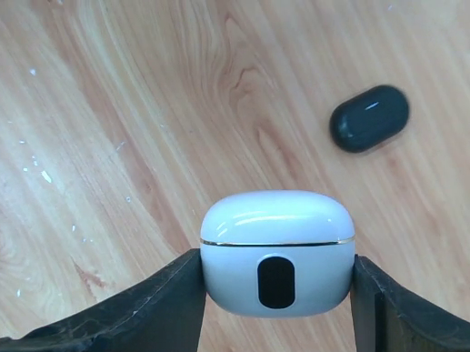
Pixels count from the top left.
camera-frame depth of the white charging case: 12.5 centimeters
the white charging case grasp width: 5.1 centimeters
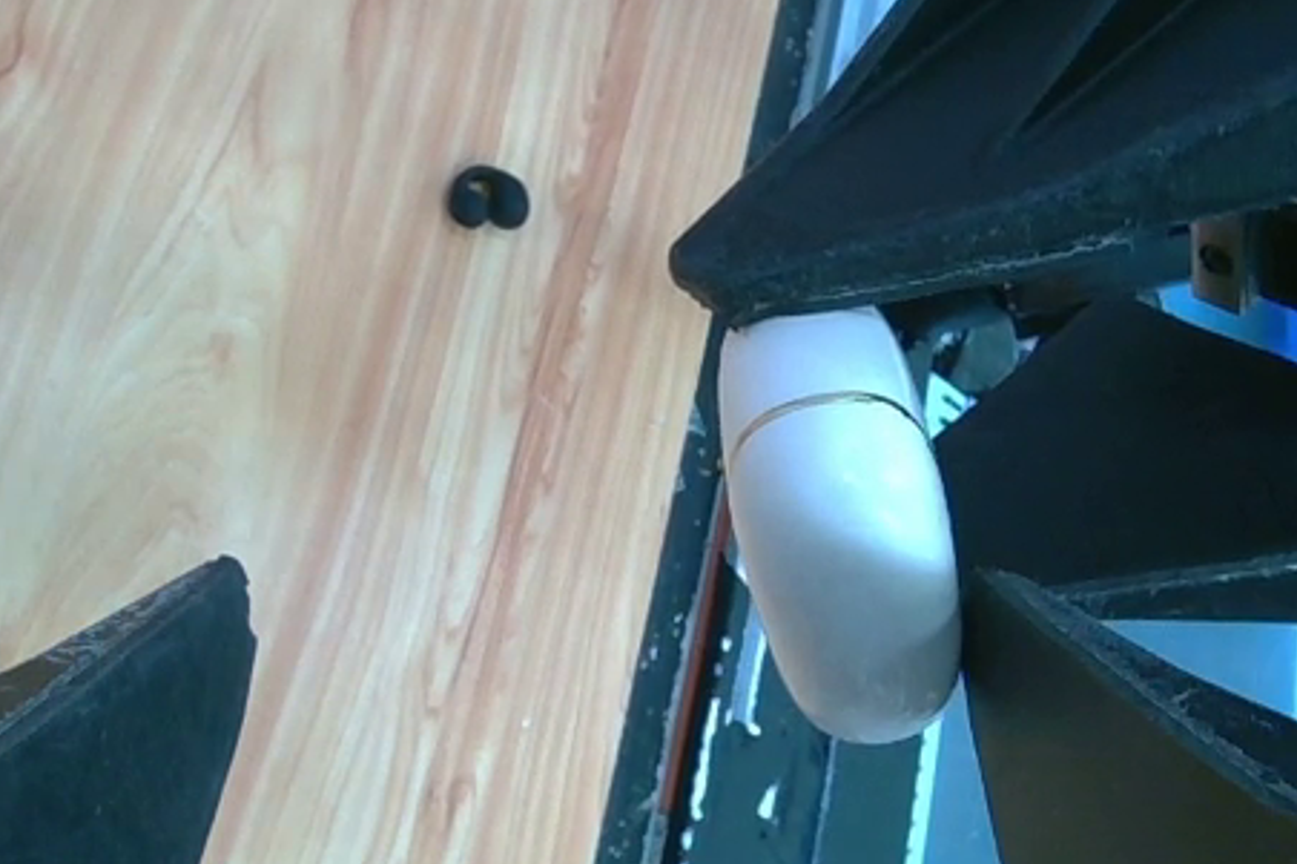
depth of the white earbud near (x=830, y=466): 12.6 centimeters
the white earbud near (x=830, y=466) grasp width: 2.2 centimeters
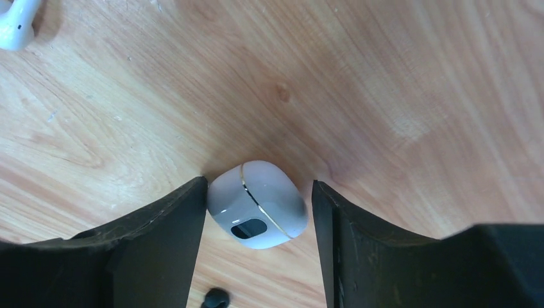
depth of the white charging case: 12.6 centimeters
